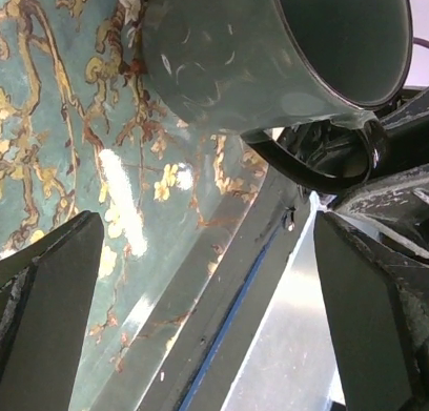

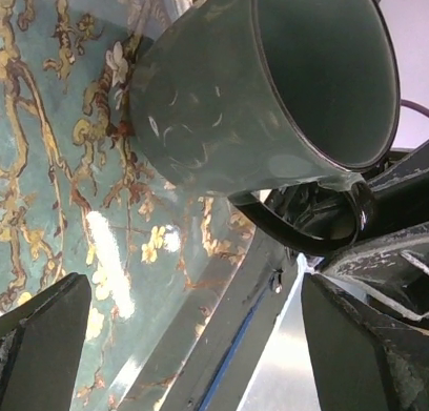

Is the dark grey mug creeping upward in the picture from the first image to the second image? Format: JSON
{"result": "no"}

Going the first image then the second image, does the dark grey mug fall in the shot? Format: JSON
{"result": "yes"}

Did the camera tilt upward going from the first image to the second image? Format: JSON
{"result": "yes"}

